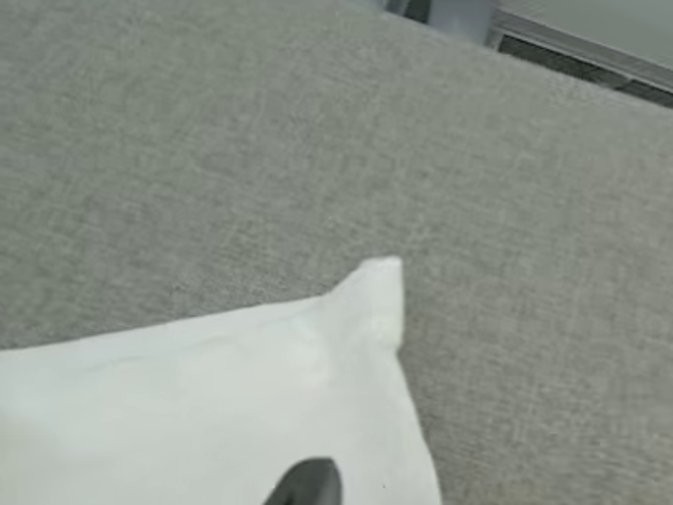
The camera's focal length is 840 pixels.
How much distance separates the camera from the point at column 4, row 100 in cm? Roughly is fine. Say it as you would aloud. twenty centimetres
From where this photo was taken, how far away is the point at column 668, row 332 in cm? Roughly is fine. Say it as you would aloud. sixteen centimetres
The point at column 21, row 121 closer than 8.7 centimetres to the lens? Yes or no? no
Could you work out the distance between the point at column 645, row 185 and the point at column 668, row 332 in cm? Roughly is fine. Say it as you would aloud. four centimetres
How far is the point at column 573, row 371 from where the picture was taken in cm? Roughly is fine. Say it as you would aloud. fifteen centimetres
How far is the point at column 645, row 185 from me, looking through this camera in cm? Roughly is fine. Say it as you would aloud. eighteen centimetres
